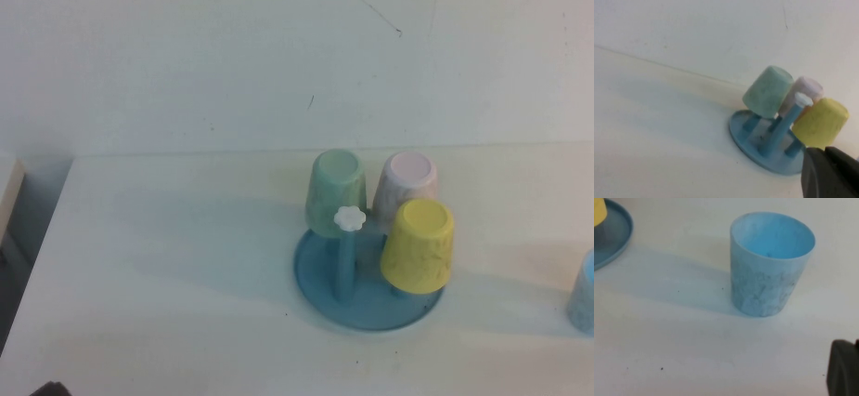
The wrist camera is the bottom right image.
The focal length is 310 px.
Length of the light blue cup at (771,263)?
about 4.2 inches

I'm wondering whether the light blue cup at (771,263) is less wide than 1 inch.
no

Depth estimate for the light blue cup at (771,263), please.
about 10.7 inches

